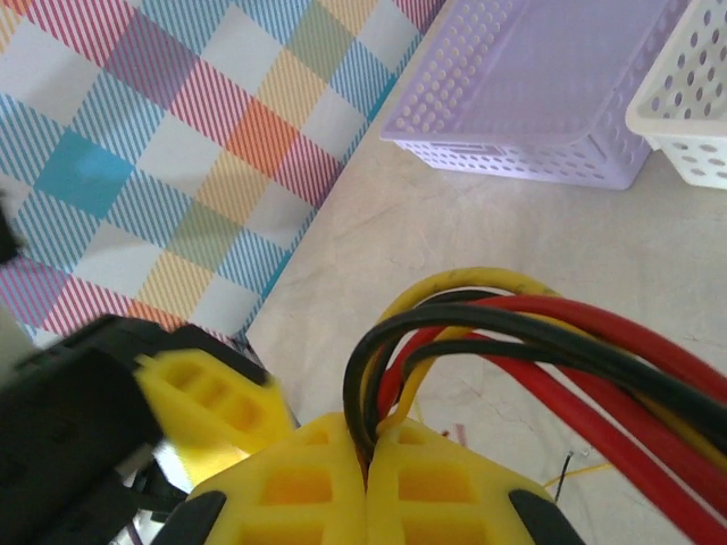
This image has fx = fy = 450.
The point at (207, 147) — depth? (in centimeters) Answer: Approximately 64.7 cm
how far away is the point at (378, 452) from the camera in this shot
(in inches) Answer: Approximately 3.0 in
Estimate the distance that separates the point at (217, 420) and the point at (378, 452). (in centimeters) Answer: Approximately 6.6 cm
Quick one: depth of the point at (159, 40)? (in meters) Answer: Approximately 0.581 m
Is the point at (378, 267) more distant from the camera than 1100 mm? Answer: No
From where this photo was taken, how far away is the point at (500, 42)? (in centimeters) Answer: Approximately 52.0 cm
